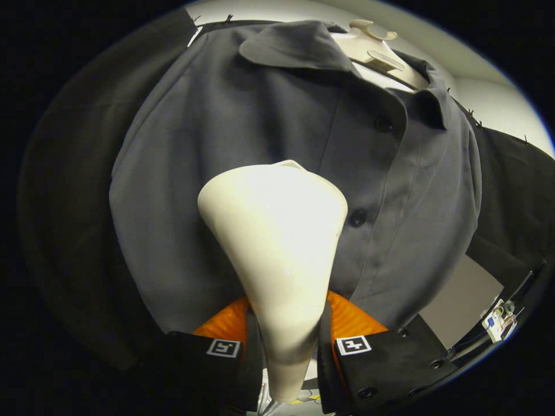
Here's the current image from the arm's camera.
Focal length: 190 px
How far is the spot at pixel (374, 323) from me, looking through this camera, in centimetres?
The depth of the spot at pixel (374, 323) is 7.7 centimetres.
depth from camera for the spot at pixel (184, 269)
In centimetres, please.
The spot at pixel (184, 269) has a depth from the camera of 15.3 centimetres.
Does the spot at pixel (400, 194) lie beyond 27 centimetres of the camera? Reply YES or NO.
NO
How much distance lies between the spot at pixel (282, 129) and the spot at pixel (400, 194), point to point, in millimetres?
Measured in 3D, the distance from the spot at pixel (282, 129) to the spot at pixel (400, 194) is 125 millimetres.
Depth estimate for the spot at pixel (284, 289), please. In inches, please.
The spot at pixel (284, 289) is at a depth of 3.5 inches.
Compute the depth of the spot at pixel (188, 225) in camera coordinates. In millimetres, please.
Measured from the camera, the spot at pixel (188, 225) is 148 millimetres away.
